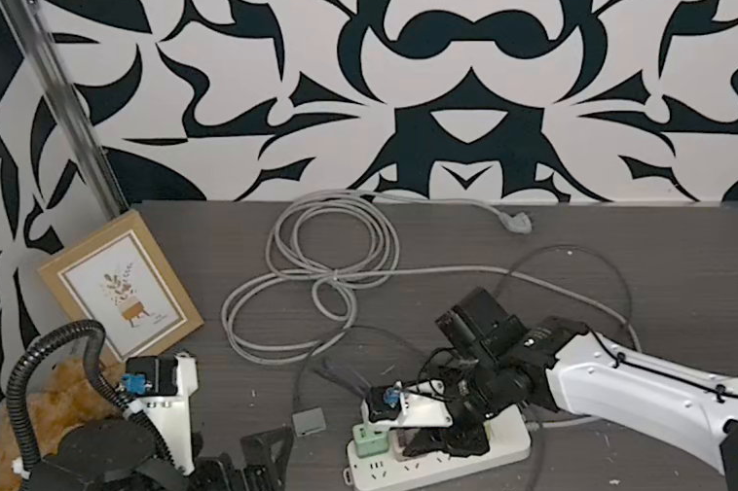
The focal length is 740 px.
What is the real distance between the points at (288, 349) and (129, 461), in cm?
58.8
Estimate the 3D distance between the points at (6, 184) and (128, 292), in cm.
20.8
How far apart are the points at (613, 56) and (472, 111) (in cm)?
21.9
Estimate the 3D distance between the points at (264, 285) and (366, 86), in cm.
33.6
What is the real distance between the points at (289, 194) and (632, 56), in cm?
58.6
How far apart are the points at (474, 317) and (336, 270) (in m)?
0.422
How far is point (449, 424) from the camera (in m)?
0.788
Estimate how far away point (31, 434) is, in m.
0.435
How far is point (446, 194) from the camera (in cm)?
125.2
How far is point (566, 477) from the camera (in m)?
0.931
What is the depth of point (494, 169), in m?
1.214
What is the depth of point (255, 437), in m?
0.577
